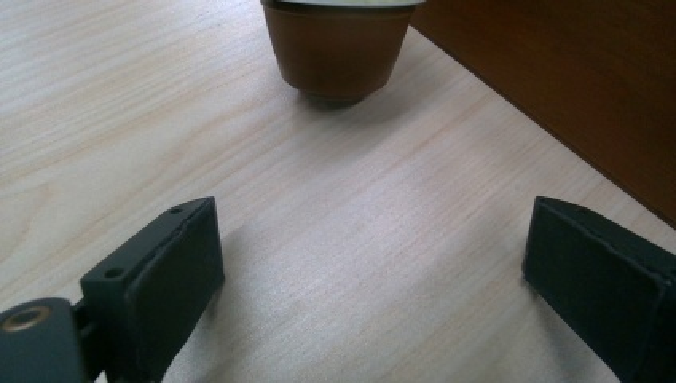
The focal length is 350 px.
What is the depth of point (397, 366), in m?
0.09
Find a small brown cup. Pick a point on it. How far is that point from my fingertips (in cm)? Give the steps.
Where the fingertips would meet: at (367, 214), depth ≈ 11.4 cm
Small brown cup: at (337, 43), depth ≈ 9.7 cm
Forward = object depth - fingertip depth = 9.7 - 11.4 = -1.7 cm
Right of the fingertips ≈ -1.0 cm
Down from the fingertips ≈ -4.9 cm
Straight-line distance = √(forward² + right² + down²) = √((-1.7)² + (-1.0)² + (-4.9)²) = 5.3 cm
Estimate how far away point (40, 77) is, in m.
0.14
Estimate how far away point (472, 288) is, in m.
0.10
